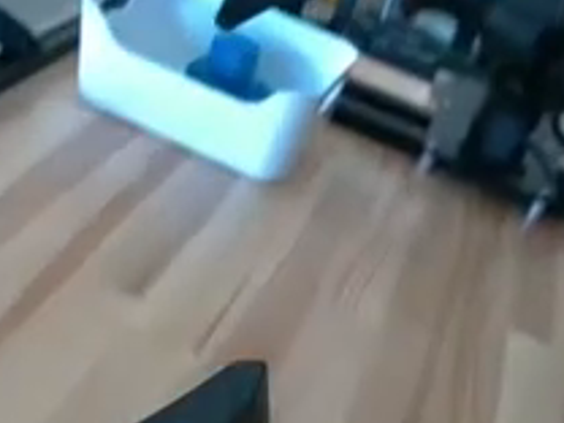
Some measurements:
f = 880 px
<question>Given the spot at pixel (484, 185) and the spot at pixel (218, 386), return the one farther from the camera.
1: the spot at pixel (484, 185)
2: the spot at pixel (218, 386)</question>
<answer>1</answer>
<question>Given the spot at pixel (47, 299) and the spot at pixel (486, 277), return the one farther from the camera.
1: the spot at pixel (47, 299)
2: the spot at pixel (486, 277)</question>
<answer>2</answer>
<question>Given the spot at pixel (416, 210) and the spot at pixel (210, 410), return the one farther from the camera.
1: the spot at pixel (210, 410)
2: the spot at pixel (416, 210)</question>
<answer>2</answer>
<question>Given 800 mm, is the spot at pixel (432, 389) nearer the camera than that?
1: Yes
2: No</question>
<answer>1</answer>
